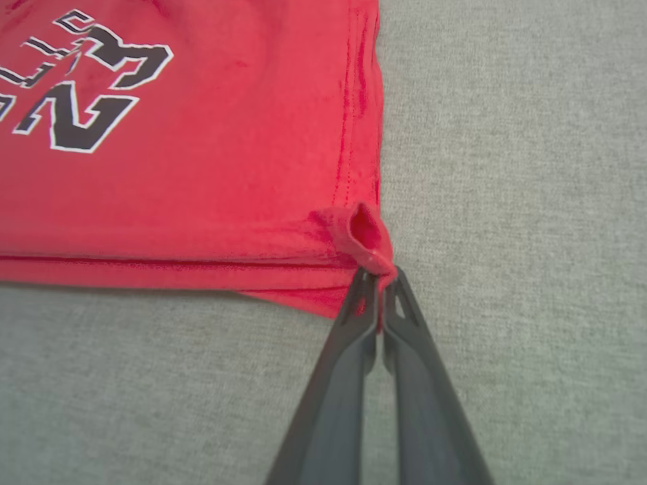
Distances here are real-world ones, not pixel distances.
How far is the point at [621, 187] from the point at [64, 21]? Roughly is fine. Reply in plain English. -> About 36 centimeters apart.
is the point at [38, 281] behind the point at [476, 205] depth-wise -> yes
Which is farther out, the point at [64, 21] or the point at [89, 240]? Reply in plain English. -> The point at [64, 21] is further away.
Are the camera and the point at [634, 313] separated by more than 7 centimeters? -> yes
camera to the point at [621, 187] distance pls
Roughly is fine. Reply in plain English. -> I'd say 12 centimeters.
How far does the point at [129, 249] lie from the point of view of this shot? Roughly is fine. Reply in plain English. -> The depth is 15 centimeters.
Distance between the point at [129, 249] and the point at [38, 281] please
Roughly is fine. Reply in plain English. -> Best guess: 5 centimeters.
